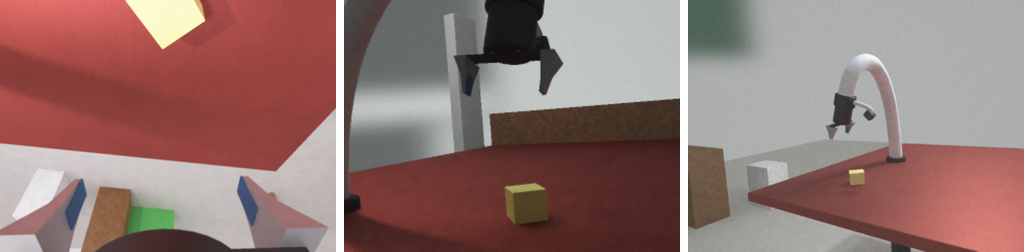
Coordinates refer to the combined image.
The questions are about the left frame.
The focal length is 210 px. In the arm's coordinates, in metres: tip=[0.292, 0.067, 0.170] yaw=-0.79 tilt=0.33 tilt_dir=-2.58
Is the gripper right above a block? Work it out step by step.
Block: pixel (168, 17)
Spot straight below the gripper: (171, 53)
Gap right in the image ~ -0.004 m
Gap up in the image ~ 0.053 m
Image right, in the arm's axes = (cos(yaw), sin(yaw)) = (cos(-0.79), sin(-0.79)) = (0.704, -0.710)
Image up, in the arm's axes = (-sin(yaw), cos(yaw)) = (0.710, 0.704)
Move = gap right * image right + gap up * image up = -0.004 * (0.704, -0.710) + 0.053 * (0.710, 0.704) = (0.035, 0.040) m
Target = tip + move = (0.292, 0.067) + (0.035, 0.040) = (0.327, 0.107) m
Length of the move = sqrt(0.035**2 + 0.040**2) = 0.053 m
Lined up (within 0.02 m)? 0.053 >= 0.02, so no
